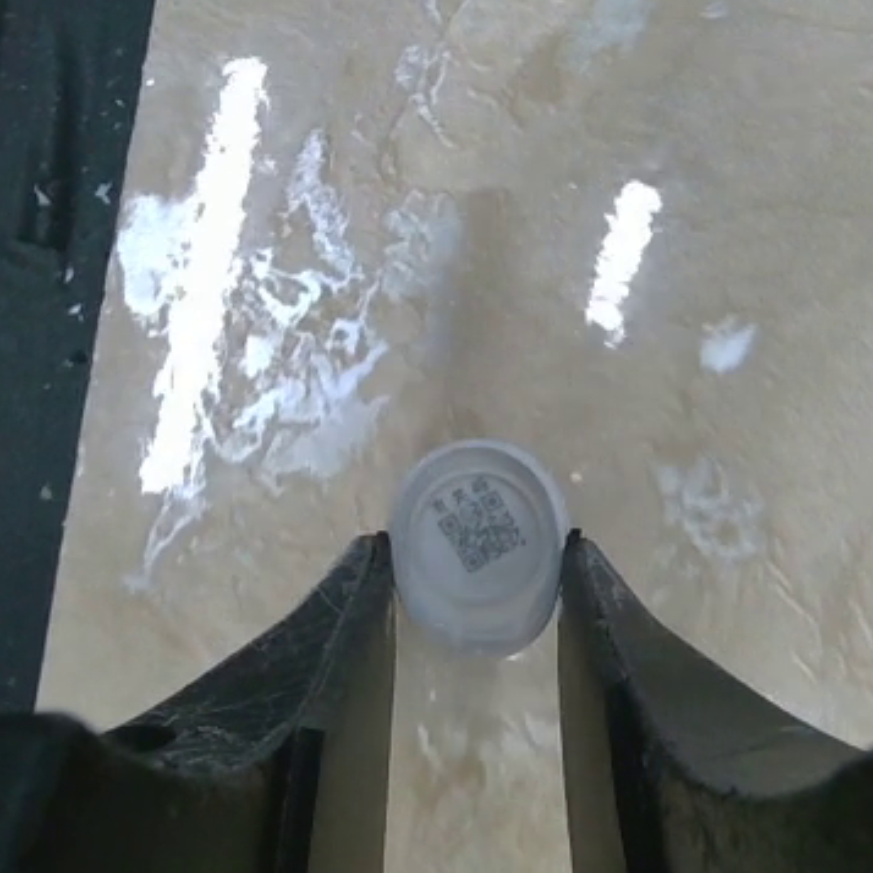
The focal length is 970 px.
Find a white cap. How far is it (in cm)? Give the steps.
Position in the image: (480, 524)
Opposite edges: (459, 650), (494, 440)
Size in the image = sqrt((494 - 459)^2 + (650 - 440)^2) = 213 px
Actual size ≈ 3.5 cm
Depth = focal length * actual size / size in the image = 970 * 3.5 / 213 = 15.9 cm
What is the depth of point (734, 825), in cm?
4.7
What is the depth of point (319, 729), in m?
0.076
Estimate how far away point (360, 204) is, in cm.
16.3
